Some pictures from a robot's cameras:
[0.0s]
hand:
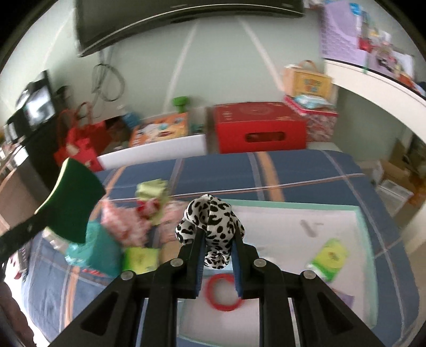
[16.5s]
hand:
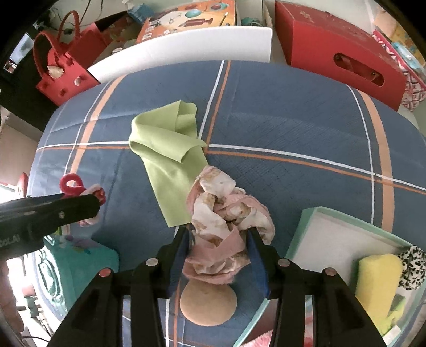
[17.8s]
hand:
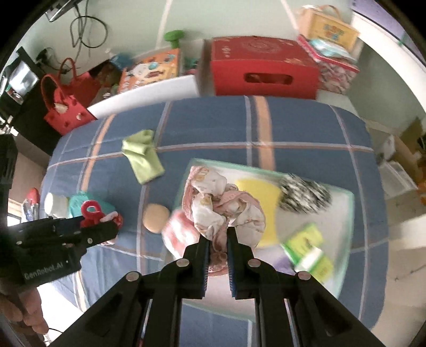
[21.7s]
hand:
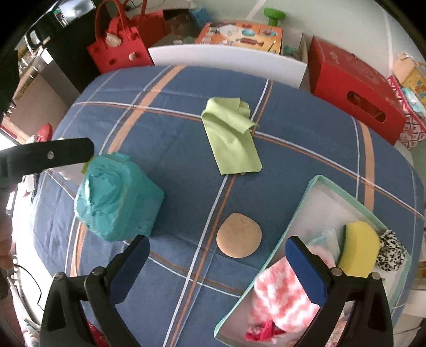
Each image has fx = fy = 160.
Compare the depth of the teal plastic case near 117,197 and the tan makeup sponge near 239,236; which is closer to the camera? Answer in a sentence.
Checking the teal plastic case near 117,197 against the tan makeup sponge near 239,236, the one with less depth is the teal plastic case.
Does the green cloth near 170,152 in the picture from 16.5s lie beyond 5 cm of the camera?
yep
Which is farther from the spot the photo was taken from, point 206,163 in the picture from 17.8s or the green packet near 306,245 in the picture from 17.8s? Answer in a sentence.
Of point 206,163 in the picture from 17.8s and the green packet near 306,245 in the picture from 17.8s, the one farther from the camera is point 206,163 in the picture from 17.8s.
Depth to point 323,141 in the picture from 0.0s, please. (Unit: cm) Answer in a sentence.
The range from the camera to point 323,141 in the picture from 0.0s is 59.4 cm.
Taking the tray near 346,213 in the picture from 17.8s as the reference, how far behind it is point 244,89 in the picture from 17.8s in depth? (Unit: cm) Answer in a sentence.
Compared with the tray near 346,213 in the picture from 17.8s, point 244,89 in the picture from 17.8s is farther from the lens by 19.2 cm.
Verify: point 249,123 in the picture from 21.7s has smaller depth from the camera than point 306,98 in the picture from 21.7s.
yep
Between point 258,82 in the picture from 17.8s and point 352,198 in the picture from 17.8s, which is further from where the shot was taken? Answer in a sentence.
In terms of distance to the camera, between point 352,198 in the picture from 17.8s and point 258,82 in the picture from 17.8s the larger belongs to point 258,82 in the picture from 17.8s.
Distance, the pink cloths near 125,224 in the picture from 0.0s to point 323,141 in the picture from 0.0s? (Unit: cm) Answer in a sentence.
A straight line from the pink cloths near 125,224 in the picture from 0.0s to point 323,141 in the picture from 0.0s would be 77.2 cm long.
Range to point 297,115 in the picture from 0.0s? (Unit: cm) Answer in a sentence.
Point 297,115 in the picture from 0.0s appears at a camera distance of 52.9 cm.
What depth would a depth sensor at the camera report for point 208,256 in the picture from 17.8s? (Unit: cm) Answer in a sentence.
Relative to the camera, point 208,256 in the picture from 17.8s sits at a depth of 10.1 cm.
